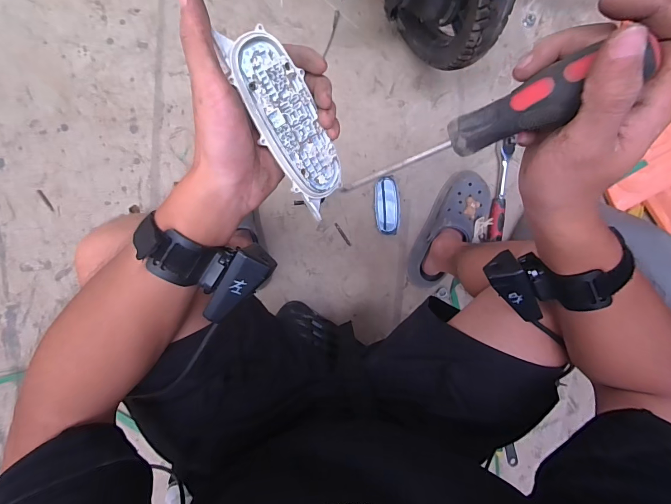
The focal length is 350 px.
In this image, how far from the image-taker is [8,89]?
694 mm

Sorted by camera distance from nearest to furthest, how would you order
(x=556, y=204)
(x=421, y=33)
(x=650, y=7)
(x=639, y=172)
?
(x=650, y=7)
(x=556, y=204)
(x=421, y=33)
(x=639, y=172)

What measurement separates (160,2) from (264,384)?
794mm

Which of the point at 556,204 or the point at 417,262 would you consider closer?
the point at 556,204

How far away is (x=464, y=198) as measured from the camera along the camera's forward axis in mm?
748

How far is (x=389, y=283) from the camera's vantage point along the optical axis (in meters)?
0.801

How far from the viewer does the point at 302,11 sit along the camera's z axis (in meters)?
0.739

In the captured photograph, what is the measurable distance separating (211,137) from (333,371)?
385mm

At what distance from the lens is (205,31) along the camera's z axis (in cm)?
21.4

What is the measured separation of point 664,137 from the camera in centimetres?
78.0

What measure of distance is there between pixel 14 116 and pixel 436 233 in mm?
894

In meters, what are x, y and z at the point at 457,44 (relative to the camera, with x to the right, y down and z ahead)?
(0.201, -0.344, 0.574)

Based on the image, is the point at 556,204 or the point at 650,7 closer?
the point at 650,7

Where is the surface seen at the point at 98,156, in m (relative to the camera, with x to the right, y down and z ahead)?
(-0.496, -0.199, 0.724)

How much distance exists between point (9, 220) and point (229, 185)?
0.753m

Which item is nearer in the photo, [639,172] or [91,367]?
[91,367]

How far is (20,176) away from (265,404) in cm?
71.6

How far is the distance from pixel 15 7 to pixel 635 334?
110.8cm

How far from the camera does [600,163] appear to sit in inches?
7.69

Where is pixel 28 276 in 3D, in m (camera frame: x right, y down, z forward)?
(-0.637, 0.051, 0.719)

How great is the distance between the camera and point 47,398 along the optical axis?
251mm

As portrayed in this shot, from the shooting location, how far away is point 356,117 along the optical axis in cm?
76.9

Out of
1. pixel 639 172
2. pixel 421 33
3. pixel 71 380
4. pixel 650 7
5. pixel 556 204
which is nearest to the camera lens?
pixel 650 7
